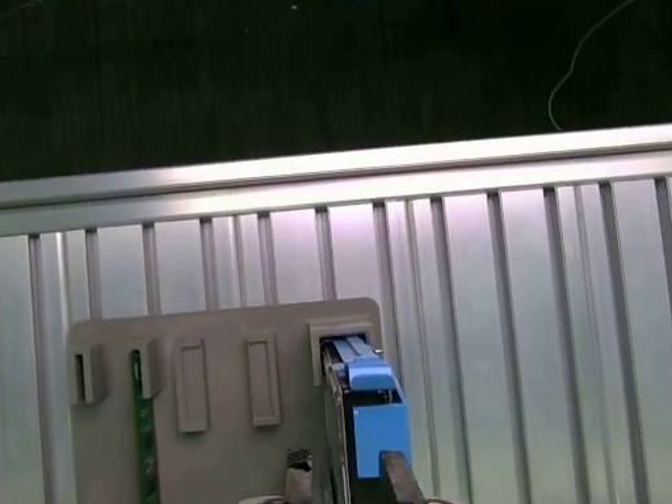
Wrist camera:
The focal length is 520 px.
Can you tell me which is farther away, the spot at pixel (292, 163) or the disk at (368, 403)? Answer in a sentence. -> The farther one is the spot at pixel (292, 163).
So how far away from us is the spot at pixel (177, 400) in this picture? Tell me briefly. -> 0.33 metres, roughly.
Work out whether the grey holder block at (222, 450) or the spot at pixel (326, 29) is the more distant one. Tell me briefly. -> The spot at pixel (326, 29), I'd say.
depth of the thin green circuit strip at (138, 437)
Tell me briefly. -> 0.31 metres or so.
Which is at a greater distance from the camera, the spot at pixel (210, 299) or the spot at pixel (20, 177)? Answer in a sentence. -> The spot at pixel (20, 177) sits farther back.
